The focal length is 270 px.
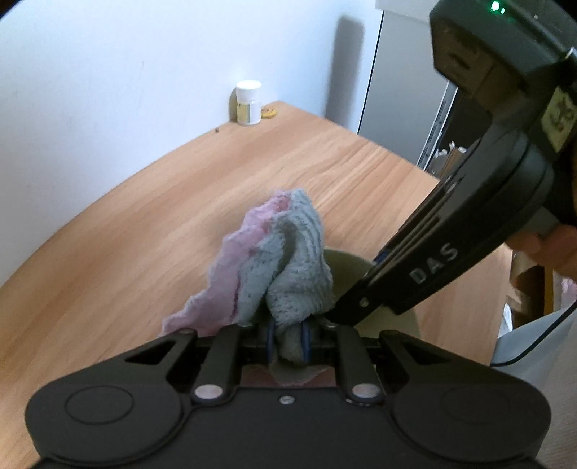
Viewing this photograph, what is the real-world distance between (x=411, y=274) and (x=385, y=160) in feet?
1.110

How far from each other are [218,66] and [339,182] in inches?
9.80

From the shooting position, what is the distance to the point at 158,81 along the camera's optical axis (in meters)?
0.267

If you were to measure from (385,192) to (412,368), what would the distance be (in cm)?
30.8

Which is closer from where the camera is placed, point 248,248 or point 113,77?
point 248,248

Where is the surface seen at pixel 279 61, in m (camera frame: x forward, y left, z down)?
(0.417, 0.023, -0.336)

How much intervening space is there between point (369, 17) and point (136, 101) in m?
0.654

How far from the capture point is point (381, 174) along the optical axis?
0.365m

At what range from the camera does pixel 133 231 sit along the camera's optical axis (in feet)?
0.882

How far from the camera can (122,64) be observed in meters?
0.212

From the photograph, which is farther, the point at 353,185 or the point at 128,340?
the point at 353,185

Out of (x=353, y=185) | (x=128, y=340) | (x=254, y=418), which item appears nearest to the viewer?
(x=254, y=418)

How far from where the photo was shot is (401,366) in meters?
0.069

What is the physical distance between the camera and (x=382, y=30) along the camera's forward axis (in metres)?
0.427

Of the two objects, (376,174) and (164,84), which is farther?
(376,174)

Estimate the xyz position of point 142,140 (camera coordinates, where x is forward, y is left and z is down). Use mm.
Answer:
(305, 200, -140)

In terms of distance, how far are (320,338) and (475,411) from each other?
64 millimetres

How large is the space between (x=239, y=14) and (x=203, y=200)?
28.6 centimetres

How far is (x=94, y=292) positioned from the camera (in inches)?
8.62

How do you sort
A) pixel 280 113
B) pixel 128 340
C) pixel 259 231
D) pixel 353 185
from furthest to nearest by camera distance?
pixel 280 113 > pixel 353 185 > pixel 128 340 > pixel 259 231

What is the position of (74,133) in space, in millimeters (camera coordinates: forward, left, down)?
(212, 246, -126)

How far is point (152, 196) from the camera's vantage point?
0.301m

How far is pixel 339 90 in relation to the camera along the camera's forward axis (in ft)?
2.003
